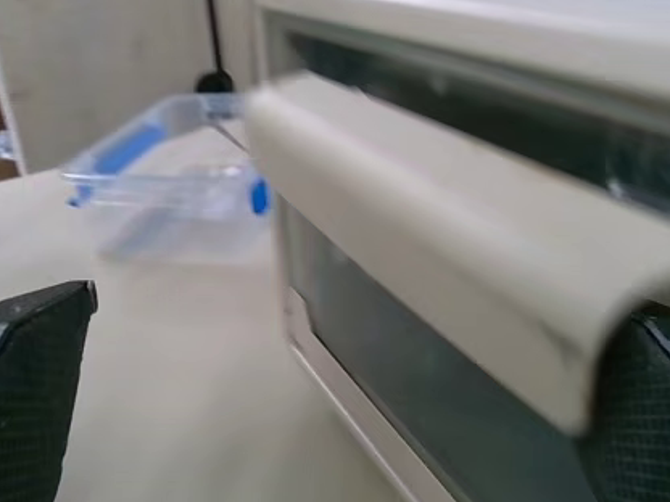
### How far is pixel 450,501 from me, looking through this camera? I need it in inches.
approximately 8.4 in

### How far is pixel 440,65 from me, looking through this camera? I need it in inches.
approximately 6.2 in

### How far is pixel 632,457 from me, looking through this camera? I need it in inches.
approximately 3.1 in

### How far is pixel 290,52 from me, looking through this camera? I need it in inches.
approximately 9.2 in

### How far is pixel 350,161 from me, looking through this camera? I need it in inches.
approximately 5.4 in

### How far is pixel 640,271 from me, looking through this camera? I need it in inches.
approximately 3.3 in

